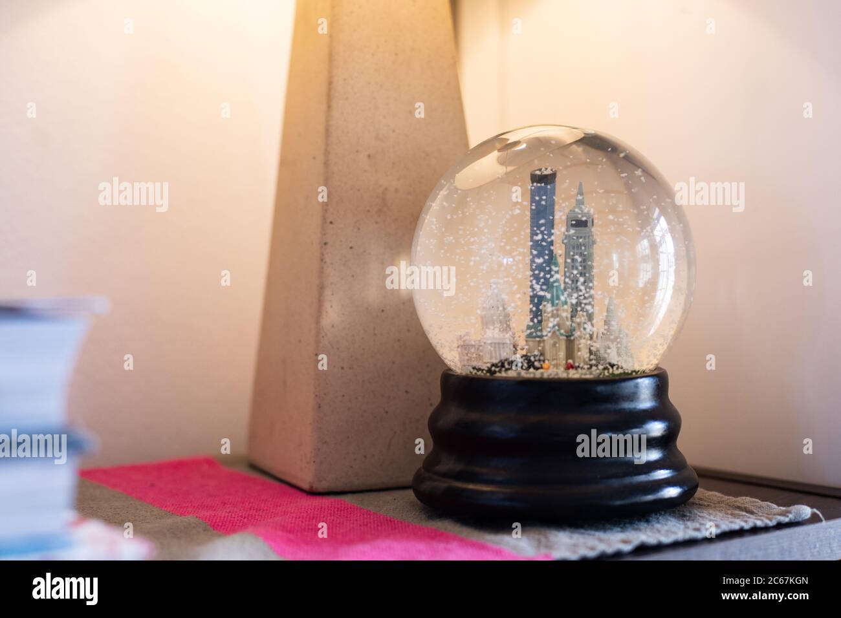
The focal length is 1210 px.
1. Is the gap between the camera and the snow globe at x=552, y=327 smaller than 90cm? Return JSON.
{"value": true}
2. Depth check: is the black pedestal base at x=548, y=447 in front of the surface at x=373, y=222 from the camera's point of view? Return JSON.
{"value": true}
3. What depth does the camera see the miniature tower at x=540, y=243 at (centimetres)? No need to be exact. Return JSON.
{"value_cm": 43}
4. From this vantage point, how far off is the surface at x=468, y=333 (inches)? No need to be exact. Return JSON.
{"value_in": 17}
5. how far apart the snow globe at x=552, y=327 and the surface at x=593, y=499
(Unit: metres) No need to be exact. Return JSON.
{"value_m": 0.06}
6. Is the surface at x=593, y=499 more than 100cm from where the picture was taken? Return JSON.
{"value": false}
